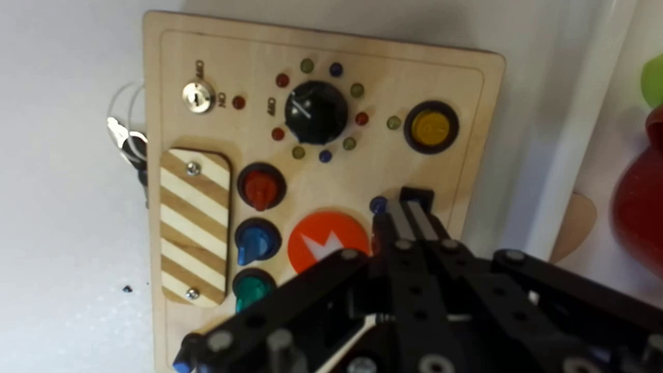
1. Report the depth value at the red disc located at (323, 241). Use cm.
18.1
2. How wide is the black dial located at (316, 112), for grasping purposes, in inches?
1.0
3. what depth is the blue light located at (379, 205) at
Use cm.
17.5
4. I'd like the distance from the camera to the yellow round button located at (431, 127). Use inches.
6.3
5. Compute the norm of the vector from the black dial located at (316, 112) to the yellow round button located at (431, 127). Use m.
0.049
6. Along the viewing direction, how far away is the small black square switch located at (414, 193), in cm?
17.1
